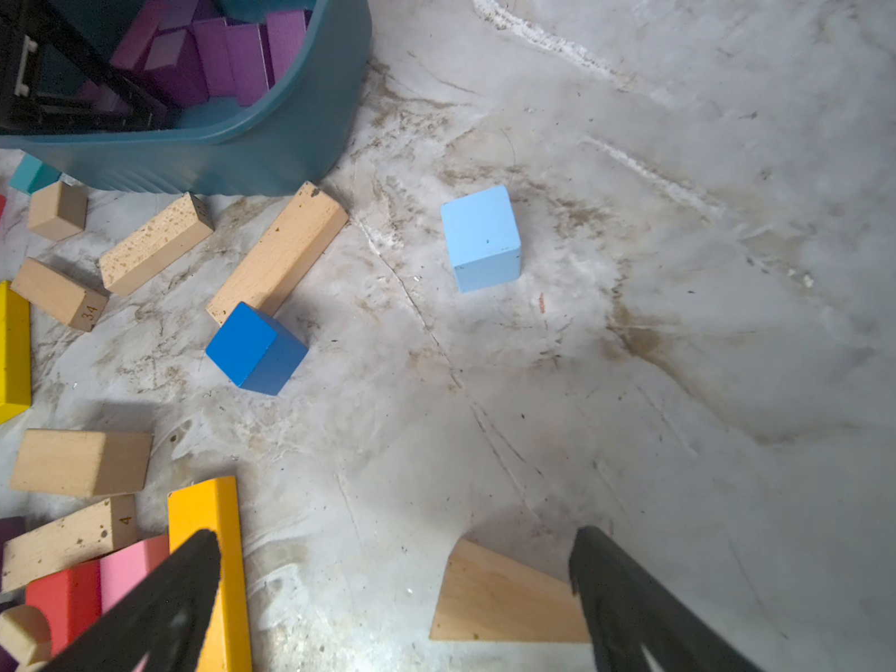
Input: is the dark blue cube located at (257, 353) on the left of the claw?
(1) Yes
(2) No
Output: (1)
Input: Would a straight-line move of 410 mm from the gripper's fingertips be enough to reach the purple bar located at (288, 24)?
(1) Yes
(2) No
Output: (1)
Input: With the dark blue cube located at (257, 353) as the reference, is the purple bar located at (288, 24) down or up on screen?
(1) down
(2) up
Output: (2)
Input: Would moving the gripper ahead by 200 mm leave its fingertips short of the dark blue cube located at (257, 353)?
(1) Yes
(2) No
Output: (2)
